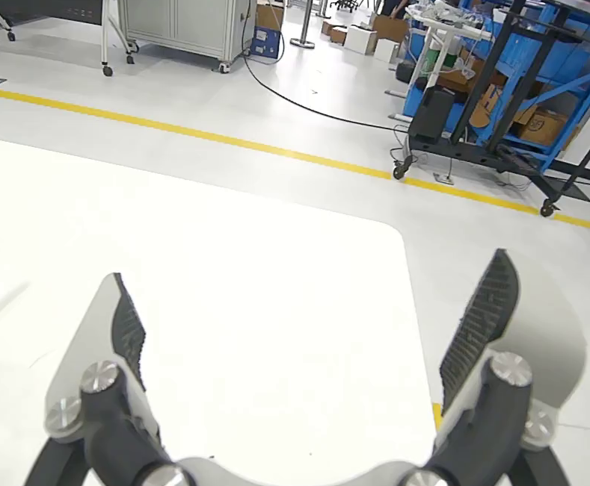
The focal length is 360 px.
Q: How far into the scene is the tabletop at pixel (250,249), counting from the camera in centimetres? Tell me briefly.
A: The depth of the tabletop at pixel (250,249) is 42.5cm.
Q: What's the depth to point (179,381) in centimetres? Tell me briefly.
A: Measured from the camera, point (179,381) is 29.3cm away.
Q: How far back from the lens is point (554,73) in centimetres? Tell me briefly.
A: From where the picture was taken, point (554,73) is about 231.6cm away.
Q: Less than 20cm from the camera: is that where point (319,226) is? Answer yes or no.
A: no
Q: camera to point (401,452) distance pls
Use centimetres. Tell me briefly.
A: From the lens, point (401,452) is about 28.9cm away.
Q: Find the distance between point (312,406) and the camera. Use centimetres. Tell me briefly.
A: The camera sees point (312,406) at a depth of 30.1cm.
